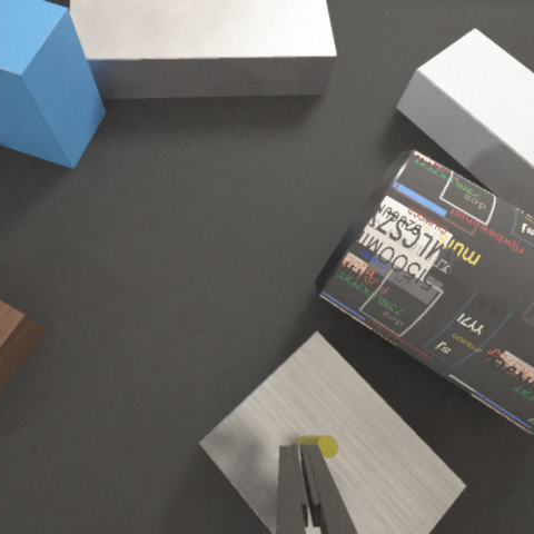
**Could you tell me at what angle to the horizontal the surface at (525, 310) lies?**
roughly 26°

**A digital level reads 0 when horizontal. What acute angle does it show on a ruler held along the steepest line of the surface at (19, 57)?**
roughly 0°

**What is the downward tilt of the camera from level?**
roughly 68°

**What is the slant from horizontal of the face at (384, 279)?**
roughly 53°

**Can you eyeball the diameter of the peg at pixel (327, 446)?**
roughly 0.7 cm

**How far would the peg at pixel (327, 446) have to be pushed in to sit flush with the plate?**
roughly 3.9 cm

